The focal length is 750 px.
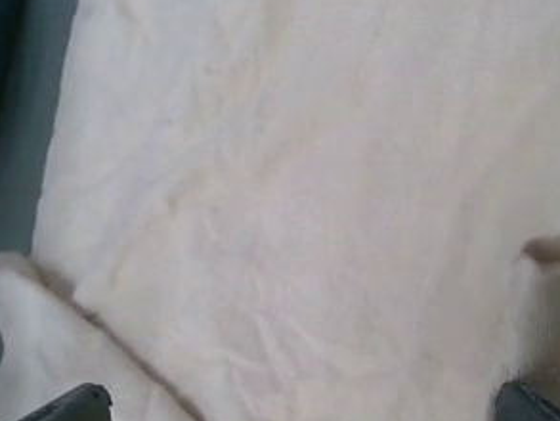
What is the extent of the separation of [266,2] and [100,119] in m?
0.159

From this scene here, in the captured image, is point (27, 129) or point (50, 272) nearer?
point (50, 272)

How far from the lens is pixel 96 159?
40.9 cm

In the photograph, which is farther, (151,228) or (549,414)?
(151,228)

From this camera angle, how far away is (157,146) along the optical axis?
0.346 metres

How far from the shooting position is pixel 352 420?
0.708 feet

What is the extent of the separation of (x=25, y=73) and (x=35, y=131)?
2.31 inches

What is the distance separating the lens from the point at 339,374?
0.224 m

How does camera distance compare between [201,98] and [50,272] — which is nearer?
[201,98]

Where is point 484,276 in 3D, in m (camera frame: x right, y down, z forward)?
(0.052, 0.017, 0.188)

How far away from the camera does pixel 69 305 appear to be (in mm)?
405

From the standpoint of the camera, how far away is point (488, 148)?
194 millimetres

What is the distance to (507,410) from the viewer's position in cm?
13.7

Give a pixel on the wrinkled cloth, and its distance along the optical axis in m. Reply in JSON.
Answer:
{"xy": [322, 177], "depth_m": 0.247}

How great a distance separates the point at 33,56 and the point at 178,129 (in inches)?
9.64

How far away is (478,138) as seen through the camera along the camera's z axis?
0.197 meters

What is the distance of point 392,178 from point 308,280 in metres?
0.046

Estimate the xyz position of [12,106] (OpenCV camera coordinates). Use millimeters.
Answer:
(-191, -73, 558)
